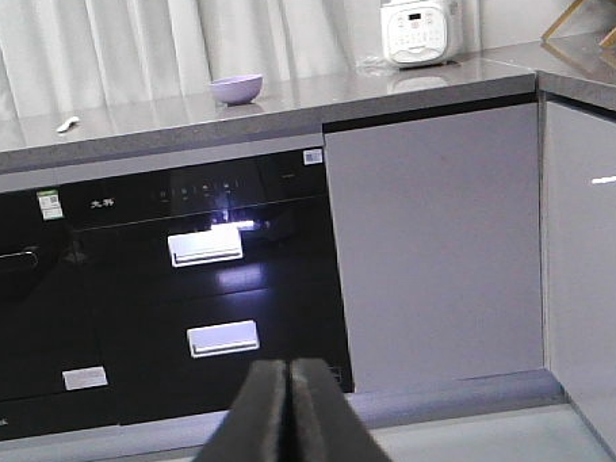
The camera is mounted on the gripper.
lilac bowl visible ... Yep
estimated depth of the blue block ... No blue block visible
